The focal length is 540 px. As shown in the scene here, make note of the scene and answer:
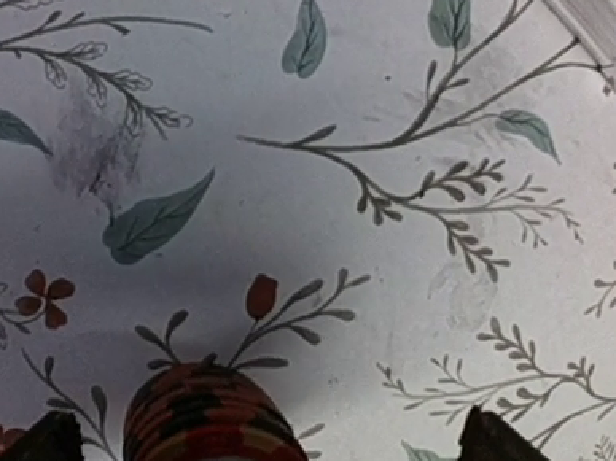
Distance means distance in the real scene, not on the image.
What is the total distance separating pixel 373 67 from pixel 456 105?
0.027 meters

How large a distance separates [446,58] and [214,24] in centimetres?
6.5

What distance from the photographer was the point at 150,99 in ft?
0.409

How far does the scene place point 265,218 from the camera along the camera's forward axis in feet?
0.442

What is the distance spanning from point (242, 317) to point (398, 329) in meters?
0.043

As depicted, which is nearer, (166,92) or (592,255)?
(166,92)

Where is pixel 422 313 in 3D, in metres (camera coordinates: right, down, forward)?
(0.032, 0.023, 0.148)

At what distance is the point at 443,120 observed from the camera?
145 millimetres

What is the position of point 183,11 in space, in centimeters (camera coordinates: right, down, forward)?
(-3.1, -5.4, 12.4)

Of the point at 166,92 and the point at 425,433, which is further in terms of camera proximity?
the point at 425,433

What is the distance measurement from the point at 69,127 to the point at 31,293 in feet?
0.138

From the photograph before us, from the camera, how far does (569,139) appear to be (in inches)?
6.17

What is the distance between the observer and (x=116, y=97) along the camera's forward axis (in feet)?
0.402

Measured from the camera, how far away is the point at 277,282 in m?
0.137

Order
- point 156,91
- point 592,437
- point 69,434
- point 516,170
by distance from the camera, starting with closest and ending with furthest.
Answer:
1. point 69,434
2. point 156,91
3. point 516,170
4. point 592,437

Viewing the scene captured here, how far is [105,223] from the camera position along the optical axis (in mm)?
125

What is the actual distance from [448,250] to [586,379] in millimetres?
77

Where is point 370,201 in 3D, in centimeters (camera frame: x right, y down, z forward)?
(1.6, -0.8, 14.1)

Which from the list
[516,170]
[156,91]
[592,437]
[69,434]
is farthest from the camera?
[592,437]

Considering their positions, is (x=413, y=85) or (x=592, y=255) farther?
(x=592, y=255)

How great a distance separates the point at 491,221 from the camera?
151 millimetres

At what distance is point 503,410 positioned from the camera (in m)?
0.160

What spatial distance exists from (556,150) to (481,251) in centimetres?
4.1
